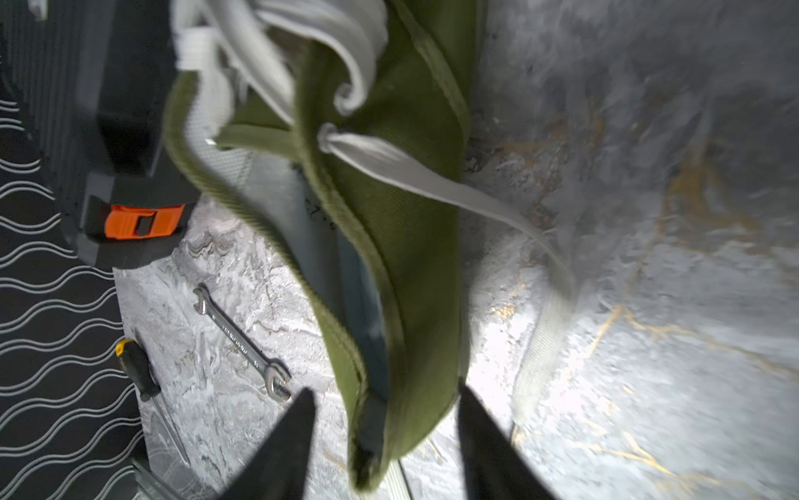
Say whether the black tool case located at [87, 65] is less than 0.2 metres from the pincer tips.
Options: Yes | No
No
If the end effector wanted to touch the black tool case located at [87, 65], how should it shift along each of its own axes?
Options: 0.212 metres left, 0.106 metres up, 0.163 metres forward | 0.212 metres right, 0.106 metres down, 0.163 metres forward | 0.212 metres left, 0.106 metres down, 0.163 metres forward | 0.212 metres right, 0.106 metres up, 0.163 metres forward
0.212 metres left, 0.106 metres up, 0.163 metres forward
